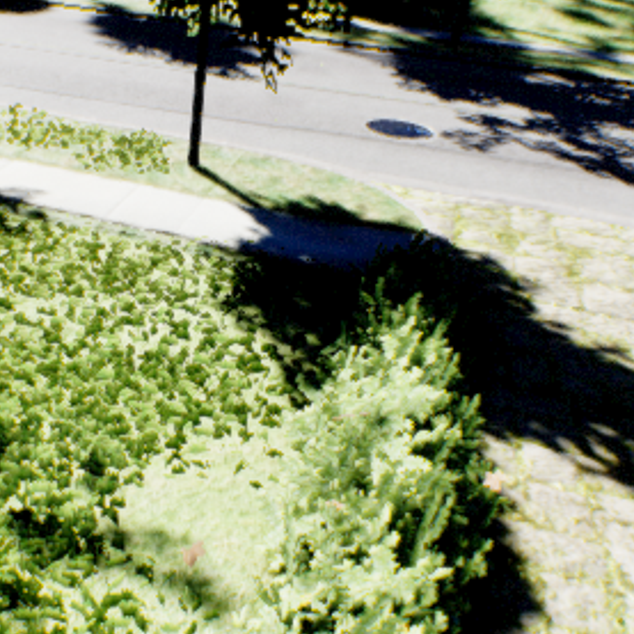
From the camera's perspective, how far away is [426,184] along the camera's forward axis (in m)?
10.5

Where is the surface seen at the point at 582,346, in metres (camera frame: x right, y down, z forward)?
(2.35, 0.26, 7.25)

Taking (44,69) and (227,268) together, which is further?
(44,69)

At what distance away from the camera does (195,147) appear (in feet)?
31.3

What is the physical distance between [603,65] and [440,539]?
17766 millimetres

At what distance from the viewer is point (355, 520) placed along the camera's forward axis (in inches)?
146

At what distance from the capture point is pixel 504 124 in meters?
13.7

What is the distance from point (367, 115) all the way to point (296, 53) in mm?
4718

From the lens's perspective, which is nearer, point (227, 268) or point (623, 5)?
point (227, 268)

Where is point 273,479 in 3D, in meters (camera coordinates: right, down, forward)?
(-0.29, 1.00, 4.54)

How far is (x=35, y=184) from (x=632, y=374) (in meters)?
6.63

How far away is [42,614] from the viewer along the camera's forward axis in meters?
3.12

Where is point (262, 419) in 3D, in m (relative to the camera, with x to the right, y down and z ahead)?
(-0.41, 0.72, 5.15)

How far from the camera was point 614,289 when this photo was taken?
27.6 feet

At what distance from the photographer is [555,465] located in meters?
5.36

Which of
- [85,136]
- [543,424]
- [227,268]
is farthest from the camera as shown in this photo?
[85,136]

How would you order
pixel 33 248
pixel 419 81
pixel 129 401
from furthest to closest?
pixel 419 81, pixel 33 248, pixel 129 401

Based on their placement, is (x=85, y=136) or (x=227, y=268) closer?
(x=227, y=268)

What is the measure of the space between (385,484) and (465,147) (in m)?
9.28

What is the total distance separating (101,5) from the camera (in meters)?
18.9

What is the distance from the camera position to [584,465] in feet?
17.8

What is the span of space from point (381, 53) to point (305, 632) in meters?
16.6

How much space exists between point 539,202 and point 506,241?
163 centimetres
